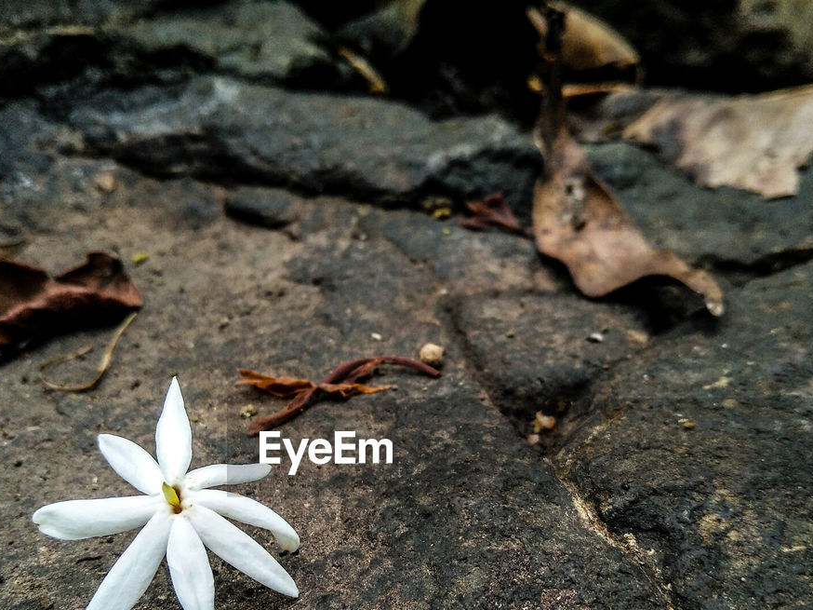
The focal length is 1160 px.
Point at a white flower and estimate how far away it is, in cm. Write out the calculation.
Location: (171, 528)
Endpoints: (35, 523), (293, 528)
Span in pixels = sqrt((293 - 35)^2 + (528 - 523)^2) = 258 px
Actual span: about 3.4 cm
Depth = focal length * actual span / span in pixels = 1160 * 3.4 / 258 = 15.3 cm
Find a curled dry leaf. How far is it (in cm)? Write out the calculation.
Location: (596, 220)
Endpoints: (539, 115), (715, 315)
Span in pixels = sqrt((715 - 539)^2 + (315 - 115)^2) = 266 px
Actual span: about 5.1 cm
Depth = focal length * actual span / span in pixels = 1160 * 5.1 / 266 = 22.2 cm
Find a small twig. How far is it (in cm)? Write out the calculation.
Location: (327, 386)
Endpoints: (248, 424), (432, 366)
Span in pixels = sqrt((432 - 248)^2 + (424 - 366)^2) = 193 px
Actual span: about 3.2 cm
Depth = focal length * actual span / span in pixels = 1160 * 3.2 / 193 = 19.2 cm
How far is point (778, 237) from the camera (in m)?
0.222
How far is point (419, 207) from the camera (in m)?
0.237
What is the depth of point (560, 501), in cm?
16.9
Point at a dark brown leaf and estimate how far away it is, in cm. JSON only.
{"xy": [36, 305], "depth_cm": 20.8}
